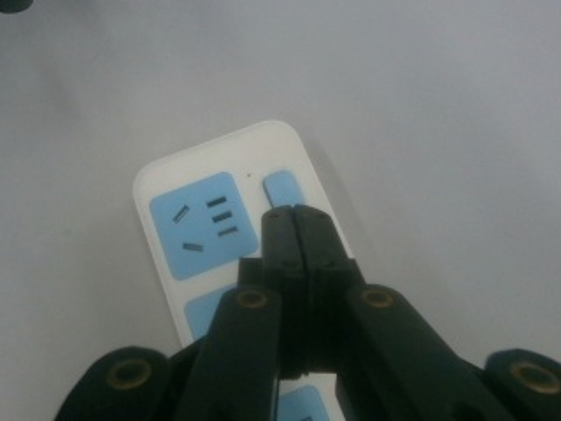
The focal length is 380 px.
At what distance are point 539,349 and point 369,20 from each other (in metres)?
0.18

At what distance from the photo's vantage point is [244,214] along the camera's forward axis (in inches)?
5.74

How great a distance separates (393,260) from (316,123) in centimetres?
7.4

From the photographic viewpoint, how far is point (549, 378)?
5.7 centimetres

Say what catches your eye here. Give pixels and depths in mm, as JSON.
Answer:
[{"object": "power strip", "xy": [195, 228], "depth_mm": 143}]

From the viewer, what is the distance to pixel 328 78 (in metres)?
0.19

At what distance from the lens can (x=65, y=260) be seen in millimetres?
166

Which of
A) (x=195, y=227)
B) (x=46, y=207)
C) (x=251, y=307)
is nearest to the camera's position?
(x=251, y=307)

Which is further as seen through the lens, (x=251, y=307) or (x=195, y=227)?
(x=195, y=227)

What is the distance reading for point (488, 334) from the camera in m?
0.17

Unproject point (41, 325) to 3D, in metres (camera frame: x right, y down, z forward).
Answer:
(-0.104, 0.050, 0.159)

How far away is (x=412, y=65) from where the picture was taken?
19.8 cm

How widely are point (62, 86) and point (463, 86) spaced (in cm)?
20.2

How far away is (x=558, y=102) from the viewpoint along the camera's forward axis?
19.7cm

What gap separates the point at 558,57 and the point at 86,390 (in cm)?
25.0

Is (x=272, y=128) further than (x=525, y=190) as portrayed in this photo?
No

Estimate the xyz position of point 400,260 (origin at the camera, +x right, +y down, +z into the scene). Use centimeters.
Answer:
(5.4, 2.3, 17.5)

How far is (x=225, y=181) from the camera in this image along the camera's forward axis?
148 millimetres
